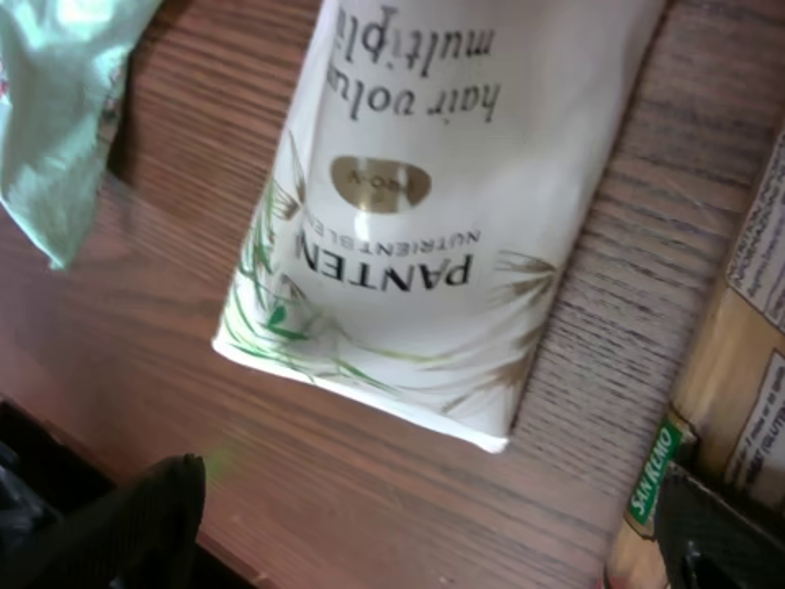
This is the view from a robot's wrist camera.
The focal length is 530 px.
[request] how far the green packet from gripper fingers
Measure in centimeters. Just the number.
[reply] 12.1
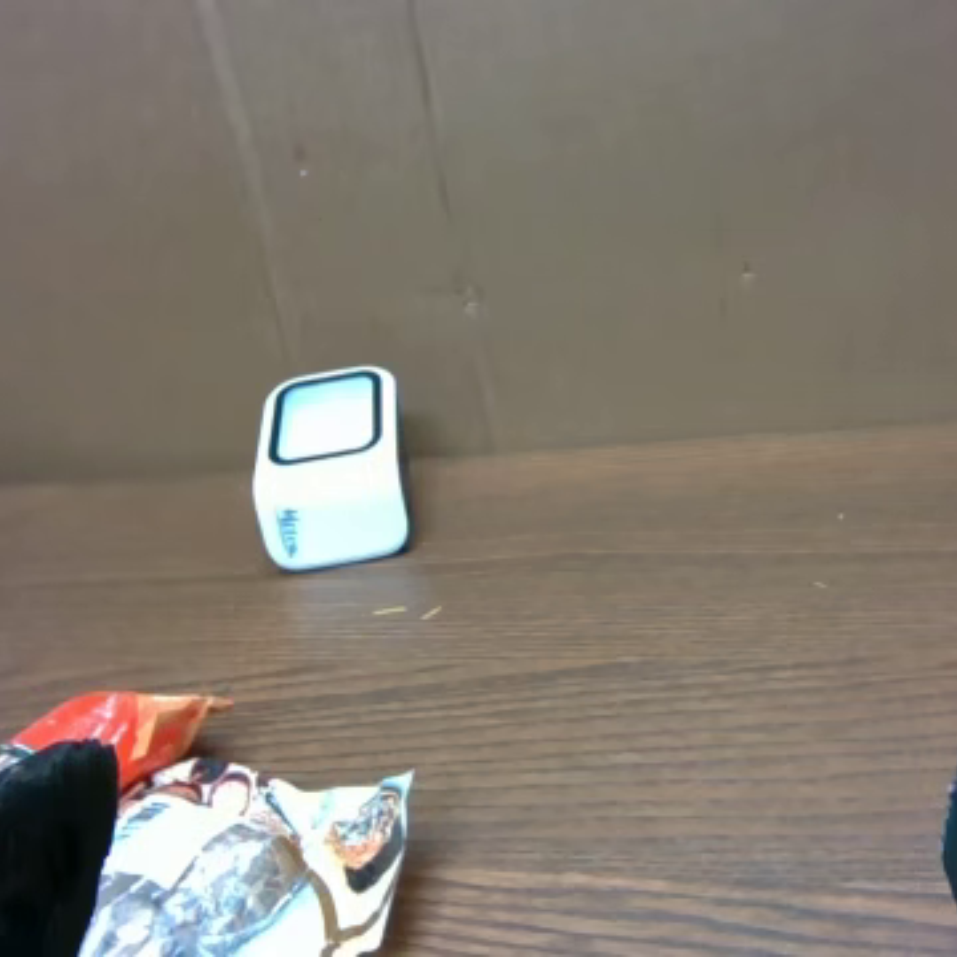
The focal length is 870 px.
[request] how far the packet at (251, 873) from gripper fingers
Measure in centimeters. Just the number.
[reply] 22.2
